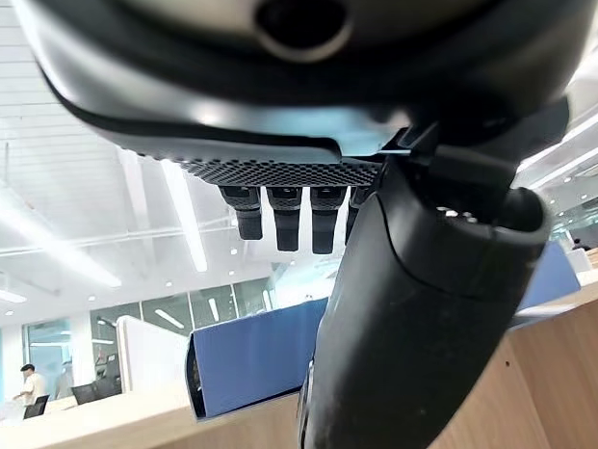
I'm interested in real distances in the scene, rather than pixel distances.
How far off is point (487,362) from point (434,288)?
About 2.4 cm.
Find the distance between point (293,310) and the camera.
The camera is 16.5 cm from point (293,310).
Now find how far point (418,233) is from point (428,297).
Close to 1.5 cm.
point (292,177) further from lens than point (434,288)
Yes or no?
yes
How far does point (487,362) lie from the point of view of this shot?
Roughly 6.8 cm.
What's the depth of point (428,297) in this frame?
Roughly 6.6 cm from the viewpoint.
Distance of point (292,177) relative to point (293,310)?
roughly 9.5 cm
